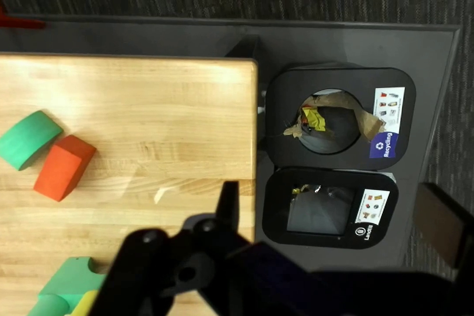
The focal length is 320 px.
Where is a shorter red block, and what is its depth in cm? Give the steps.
Location: (64, 166)
Edges: (47, 196), (79, 139)
Span in pixels = √((79 − 47)² + (196 − 139)²) = 65 px
Real span ≈ 8.2 cm
Depth = focal length × real span / span in pixels = 320 × 8.2 / 65 = 40.4 cm
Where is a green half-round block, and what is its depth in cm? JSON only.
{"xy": [28, 140], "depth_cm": 38.2}
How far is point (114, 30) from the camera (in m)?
1.307
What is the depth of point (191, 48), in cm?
133.0
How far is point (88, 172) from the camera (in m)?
0.434
